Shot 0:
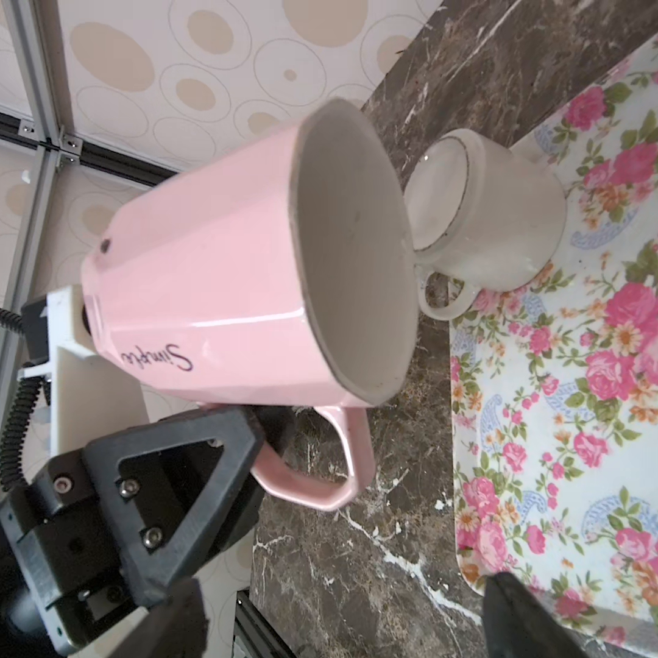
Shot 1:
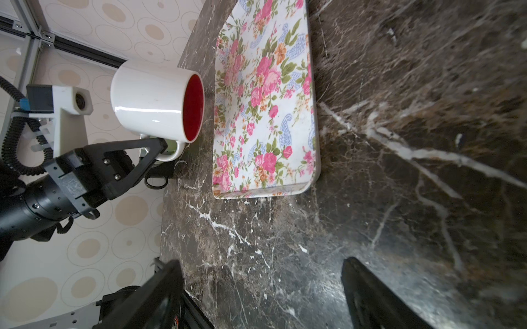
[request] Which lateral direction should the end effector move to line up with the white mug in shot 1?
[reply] left
